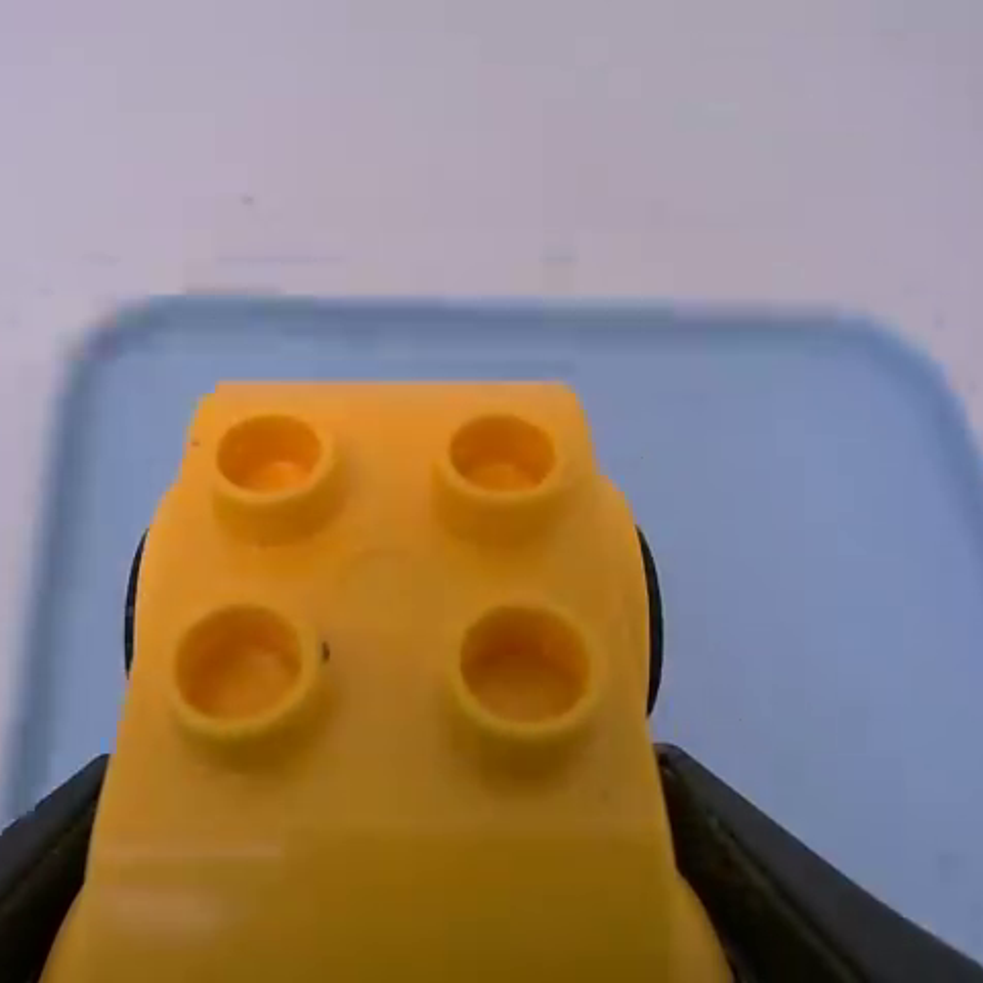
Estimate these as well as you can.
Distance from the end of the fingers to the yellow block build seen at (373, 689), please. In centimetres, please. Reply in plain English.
Measured from the fingertips, the yellow block build seen at (373, 689) is 3.1 centimetres away.

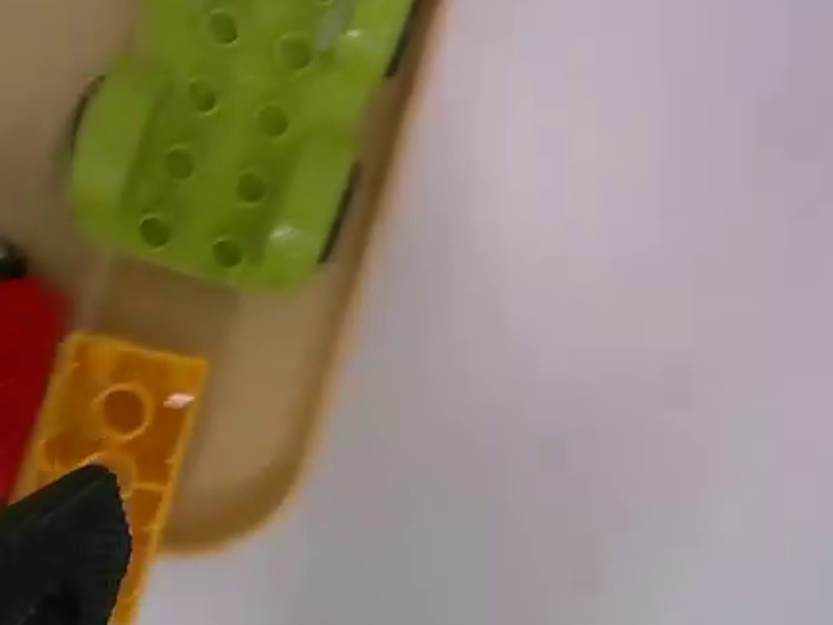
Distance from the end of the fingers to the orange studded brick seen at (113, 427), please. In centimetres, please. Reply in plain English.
Measured from the fingertips, the orange studded brick seen at (113, 427) is 12.0 centimetres away.

